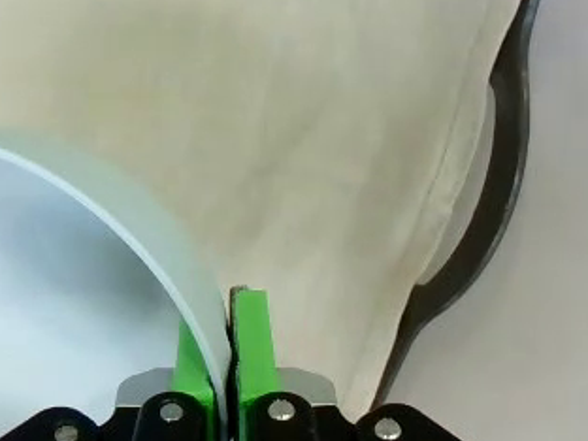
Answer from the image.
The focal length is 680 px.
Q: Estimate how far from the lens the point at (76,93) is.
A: Its depth is about 10.3 in.
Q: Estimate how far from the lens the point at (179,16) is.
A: Its depth is about 9.6 in.
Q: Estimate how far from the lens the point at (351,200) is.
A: Its depth is about 10.5 in.
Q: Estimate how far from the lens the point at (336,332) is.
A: Its depth is about 11.3 in.
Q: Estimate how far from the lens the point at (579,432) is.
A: Its depth is about 12.2 in.
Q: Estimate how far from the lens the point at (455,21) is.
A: Its depth is about 9.1 in.
